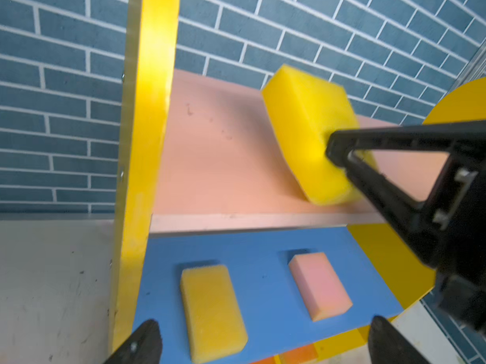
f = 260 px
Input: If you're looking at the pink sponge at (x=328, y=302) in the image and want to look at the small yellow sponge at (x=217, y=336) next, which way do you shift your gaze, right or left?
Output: left
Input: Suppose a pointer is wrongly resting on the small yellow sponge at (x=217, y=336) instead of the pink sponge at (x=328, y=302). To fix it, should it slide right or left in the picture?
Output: right
